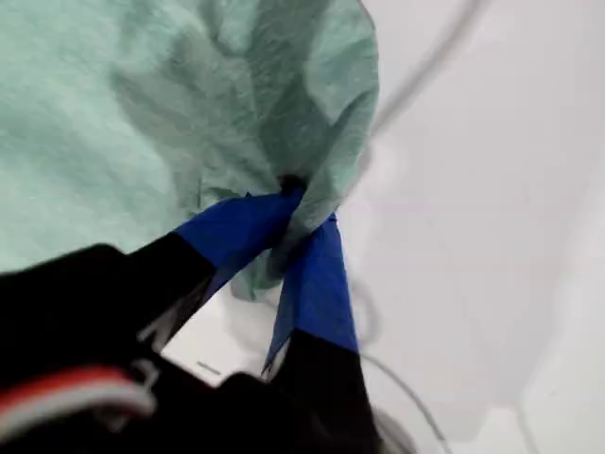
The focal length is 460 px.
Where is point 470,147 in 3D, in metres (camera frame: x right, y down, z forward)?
(0.069, -0.033, 0.190)

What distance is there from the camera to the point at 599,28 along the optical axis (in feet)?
0.513

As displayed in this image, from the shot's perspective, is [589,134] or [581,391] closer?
[589,134]

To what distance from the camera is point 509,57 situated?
0.168 metres

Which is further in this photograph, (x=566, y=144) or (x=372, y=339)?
(x=372, y=339)

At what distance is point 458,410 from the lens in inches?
10.94

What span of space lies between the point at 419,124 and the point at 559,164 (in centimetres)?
5.6

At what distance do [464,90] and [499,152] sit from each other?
30 mm

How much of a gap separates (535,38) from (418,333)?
0.505 ft

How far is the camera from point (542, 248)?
8.13 inches

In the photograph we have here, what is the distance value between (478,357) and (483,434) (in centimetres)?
6.6

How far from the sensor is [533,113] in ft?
0.579

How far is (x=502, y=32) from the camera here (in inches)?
6.47

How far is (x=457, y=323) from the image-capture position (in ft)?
0.794

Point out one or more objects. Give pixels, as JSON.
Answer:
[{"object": "t-shirt", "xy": [142, 95]}]

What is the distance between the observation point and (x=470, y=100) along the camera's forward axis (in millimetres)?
180

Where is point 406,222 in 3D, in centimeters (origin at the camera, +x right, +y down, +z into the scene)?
(5.0, -0.2, 21.6)
